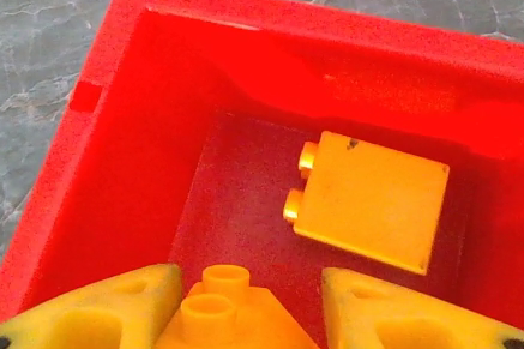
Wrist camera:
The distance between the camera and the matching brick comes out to 13.5cm.
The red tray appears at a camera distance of 10.5cm.
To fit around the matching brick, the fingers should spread 3.8cm.
